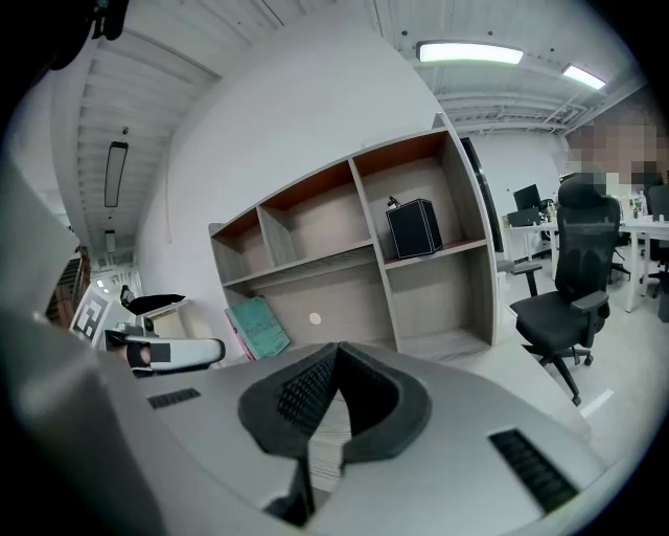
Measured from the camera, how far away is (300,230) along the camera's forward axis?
560 mm

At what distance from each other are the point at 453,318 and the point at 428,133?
1.720 feet

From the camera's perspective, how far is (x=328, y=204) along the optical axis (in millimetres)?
512

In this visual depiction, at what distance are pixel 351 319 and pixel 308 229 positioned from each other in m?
0.35

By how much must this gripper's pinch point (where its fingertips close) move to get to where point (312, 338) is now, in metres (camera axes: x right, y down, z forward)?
(-0.106, 0.250, 0.507)

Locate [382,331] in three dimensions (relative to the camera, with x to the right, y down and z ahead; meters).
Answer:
(0.147, 0.227, 0.511)

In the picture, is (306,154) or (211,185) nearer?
(306,154)

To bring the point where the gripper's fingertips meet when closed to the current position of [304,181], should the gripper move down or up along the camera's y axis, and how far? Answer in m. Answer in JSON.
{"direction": "up", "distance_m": 0.283}

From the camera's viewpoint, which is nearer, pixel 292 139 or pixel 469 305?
pixel 469 305

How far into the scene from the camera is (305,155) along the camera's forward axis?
509 millimetres

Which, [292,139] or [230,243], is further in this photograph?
[230,243]

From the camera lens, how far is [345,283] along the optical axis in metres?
0.53

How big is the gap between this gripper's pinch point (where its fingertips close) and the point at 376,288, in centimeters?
41.2

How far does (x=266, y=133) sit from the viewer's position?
1.799ft

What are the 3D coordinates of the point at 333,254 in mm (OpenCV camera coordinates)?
(-14, -27, 408)

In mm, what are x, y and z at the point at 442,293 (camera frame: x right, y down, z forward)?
(316, 87, 431)

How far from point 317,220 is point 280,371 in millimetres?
513

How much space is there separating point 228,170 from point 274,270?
66.0 centimetres

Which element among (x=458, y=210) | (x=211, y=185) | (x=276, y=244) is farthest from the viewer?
(x=211, y=185)

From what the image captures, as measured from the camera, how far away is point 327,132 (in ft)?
1.54

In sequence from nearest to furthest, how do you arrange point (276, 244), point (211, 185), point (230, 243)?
point (276, 244) → point (230, 243) → point (211, 185)

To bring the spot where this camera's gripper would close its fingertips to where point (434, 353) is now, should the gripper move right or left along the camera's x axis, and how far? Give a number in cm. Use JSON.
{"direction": "right", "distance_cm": 27.1}

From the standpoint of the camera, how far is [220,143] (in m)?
0.65

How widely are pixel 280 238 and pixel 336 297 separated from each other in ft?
0.93

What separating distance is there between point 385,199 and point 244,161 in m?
0.68

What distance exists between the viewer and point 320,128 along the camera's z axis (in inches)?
18.70

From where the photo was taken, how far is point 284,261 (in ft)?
1.67
